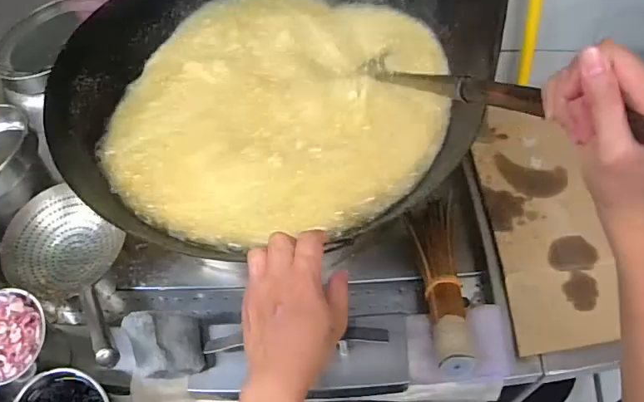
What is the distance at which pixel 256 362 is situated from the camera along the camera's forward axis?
42.5cm

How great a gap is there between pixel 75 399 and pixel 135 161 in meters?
0.364

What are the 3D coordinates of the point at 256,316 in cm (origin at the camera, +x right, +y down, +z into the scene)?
(-5.5, 10.2, 44.1)

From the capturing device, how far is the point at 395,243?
0.825m

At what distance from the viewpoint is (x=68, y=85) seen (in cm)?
74.3

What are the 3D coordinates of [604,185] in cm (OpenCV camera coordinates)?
(18.2, -1.0, 29.0)

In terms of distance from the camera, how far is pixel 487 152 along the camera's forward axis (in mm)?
921

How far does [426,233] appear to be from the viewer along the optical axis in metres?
0.817

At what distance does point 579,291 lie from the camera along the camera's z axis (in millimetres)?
731

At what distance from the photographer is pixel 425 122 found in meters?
0.715

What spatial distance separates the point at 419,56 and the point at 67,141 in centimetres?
56.1

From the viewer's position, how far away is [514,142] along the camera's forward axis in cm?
94.8

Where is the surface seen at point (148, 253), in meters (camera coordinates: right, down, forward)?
(-0.310, 0.095, 0.883)

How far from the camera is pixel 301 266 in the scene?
1.465 ft
